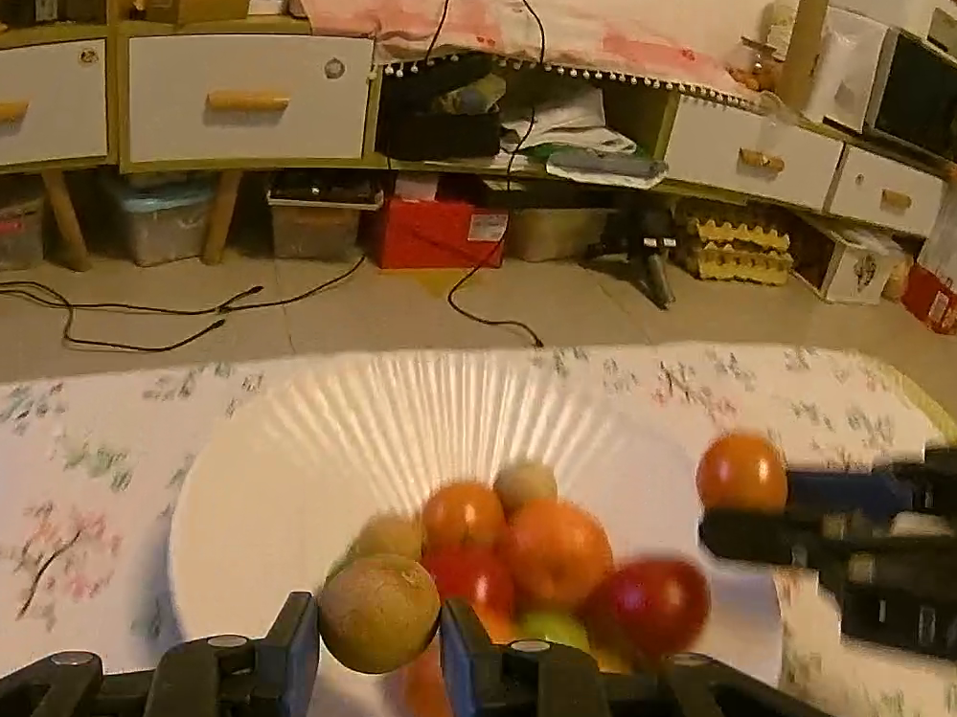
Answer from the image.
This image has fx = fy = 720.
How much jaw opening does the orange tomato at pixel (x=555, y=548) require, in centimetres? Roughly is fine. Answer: 4 centimetres
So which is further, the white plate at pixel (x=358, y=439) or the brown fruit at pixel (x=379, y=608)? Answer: the white plate
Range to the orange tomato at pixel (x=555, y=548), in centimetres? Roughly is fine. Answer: 23 centimetres
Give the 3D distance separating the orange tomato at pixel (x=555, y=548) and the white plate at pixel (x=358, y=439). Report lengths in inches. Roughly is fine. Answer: 4 inches
